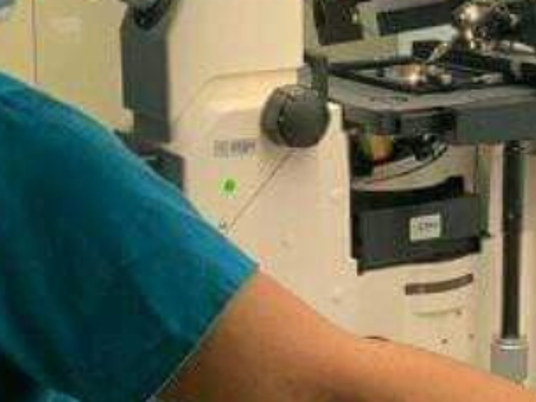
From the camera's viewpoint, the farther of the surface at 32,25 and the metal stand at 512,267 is the surface at 32,25.
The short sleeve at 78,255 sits 3.9 ft from the camera.
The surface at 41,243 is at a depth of 3.9 ft.
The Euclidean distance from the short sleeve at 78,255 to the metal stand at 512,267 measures 2.0 ft.
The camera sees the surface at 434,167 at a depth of 5.5 ft.
